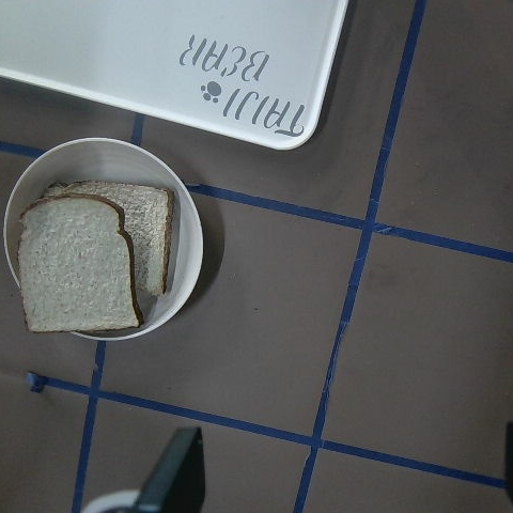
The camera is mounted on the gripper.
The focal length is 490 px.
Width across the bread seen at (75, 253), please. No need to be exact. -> approximately 0.11 m
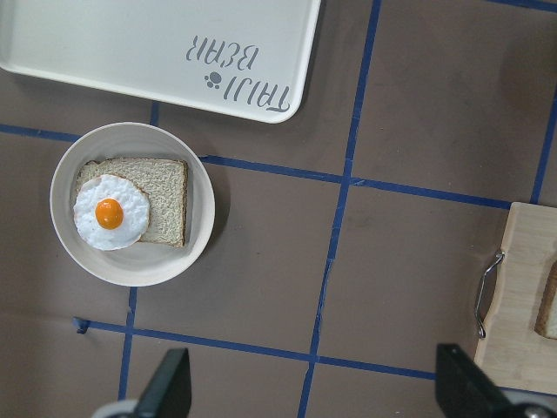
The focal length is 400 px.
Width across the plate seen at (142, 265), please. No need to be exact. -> approximately 0.20 m
